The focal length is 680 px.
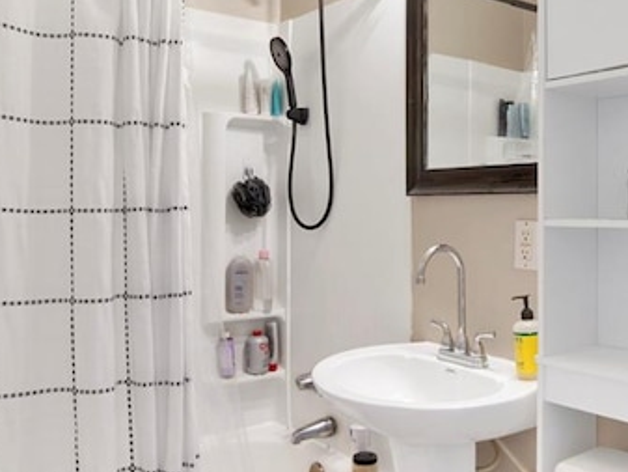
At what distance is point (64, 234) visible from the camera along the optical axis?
126 centimetres

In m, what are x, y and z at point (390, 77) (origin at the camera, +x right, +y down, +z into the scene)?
(0.24, -0.50, 2.11)

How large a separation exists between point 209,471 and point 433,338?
2.43ft

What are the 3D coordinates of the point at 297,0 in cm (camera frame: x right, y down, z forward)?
(-6, -88, 255)

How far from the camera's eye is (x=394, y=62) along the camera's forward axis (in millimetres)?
2094

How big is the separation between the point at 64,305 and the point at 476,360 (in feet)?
3.26

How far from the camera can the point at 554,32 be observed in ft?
4.30

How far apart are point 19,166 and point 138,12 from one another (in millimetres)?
353

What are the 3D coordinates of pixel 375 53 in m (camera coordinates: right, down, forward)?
(0.20, -0.59, 2.17)

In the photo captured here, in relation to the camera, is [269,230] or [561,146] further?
[269,230]

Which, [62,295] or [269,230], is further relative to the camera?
[269,230]

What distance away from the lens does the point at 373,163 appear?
2196 millimetres

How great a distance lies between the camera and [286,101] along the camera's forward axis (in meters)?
2.53

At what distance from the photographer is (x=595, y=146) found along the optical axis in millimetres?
1435

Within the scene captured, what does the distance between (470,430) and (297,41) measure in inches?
64.0

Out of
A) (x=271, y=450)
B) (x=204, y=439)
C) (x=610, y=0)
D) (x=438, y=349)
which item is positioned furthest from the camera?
(x=271, y=450)

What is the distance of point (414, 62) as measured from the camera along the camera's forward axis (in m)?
1.98

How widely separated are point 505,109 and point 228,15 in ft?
4.13

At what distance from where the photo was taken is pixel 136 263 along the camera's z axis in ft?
4.25

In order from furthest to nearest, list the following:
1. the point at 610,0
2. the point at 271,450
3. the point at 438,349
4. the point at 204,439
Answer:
1. the point at 271,450
2. the point at 438,349
3. the point at 204,439
4. the point at 610,0

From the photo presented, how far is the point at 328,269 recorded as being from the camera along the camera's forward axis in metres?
2.41

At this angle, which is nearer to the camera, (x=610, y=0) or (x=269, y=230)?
(x=610, y=0)

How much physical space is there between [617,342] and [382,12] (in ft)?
4.13
